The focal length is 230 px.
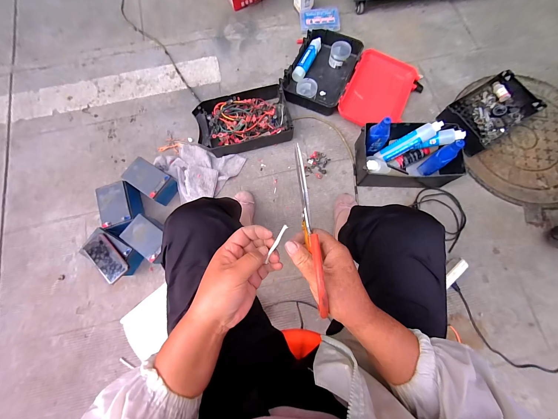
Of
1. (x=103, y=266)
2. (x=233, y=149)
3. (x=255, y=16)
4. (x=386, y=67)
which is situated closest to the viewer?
(x=103, y=266)

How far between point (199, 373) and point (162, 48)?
1.305 meters

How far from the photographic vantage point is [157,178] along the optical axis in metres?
0.825

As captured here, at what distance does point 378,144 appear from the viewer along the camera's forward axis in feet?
2.732

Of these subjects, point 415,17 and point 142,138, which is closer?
point 142,138

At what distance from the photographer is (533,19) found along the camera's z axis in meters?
1.055

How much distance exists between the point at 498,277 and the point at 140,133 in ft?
4.640

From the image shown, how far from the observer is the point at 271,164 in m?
0.917

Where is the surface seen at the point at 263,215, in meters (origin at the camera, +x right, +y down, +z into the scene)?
(-0.057, 0.021, 0.871)

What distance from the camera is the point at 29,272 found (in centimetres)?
82.6

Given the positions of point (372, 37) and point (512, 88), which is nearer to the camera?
point (512, 88)

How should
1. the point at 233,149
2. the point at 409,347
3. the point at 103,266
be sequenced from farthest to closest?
1. the point at 233,149
2. the point at 103,266
3. the point at 409,347

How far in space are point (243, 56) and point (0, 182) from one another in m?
1.094

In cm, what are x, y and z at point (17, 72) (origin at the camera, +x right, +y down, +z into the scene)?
(-117.4, -61.6, 105.2)

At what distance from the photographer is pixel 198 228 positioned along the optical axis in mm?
378

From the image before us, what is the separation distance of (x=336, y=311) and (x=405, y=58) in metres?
1.226

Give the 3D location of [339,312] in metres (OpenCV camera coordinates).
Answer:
(0.068, 0.116, 0.263)

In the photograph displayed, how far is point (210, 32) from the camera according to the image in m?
1.102

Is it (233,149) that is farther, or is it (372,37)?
(372,37)

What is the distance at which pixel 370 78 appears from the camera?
3.279 feet

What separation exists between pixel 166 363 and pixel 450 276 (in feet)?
2.730

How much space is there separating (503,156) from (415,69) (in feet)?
1.632

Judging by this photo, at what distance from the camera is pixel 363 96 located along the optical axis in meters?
0.974
